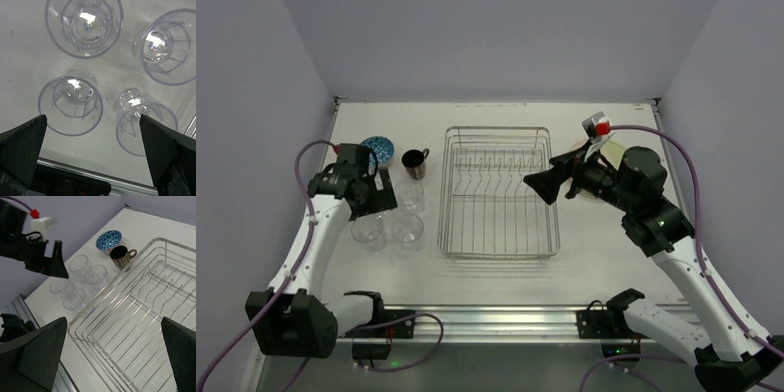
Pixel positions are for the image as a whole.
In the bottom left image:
(1) how far ahead along the gripper direction is the rack located at 143,318
Solution: 18.4 centimetres
(2) For alignment with the rack located at 143,318, what lateral step should the arm take?
Solution: Right 9.3 centimetres
